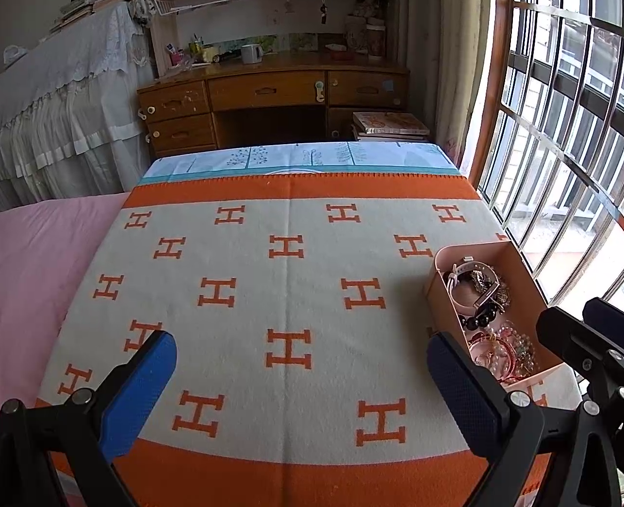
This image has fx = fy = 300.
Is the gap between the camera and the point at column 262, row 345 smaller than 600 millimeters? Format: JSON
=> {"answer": true}
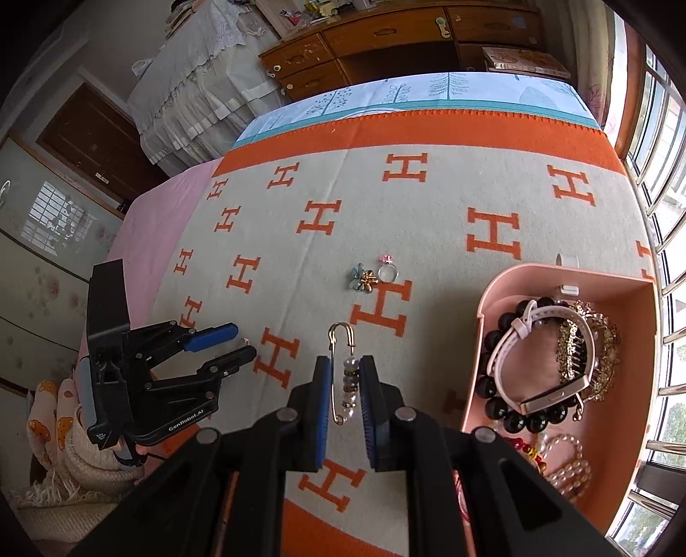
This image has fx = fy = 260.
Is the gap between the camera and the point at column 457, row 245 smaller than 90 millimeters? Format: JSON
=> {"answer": false}
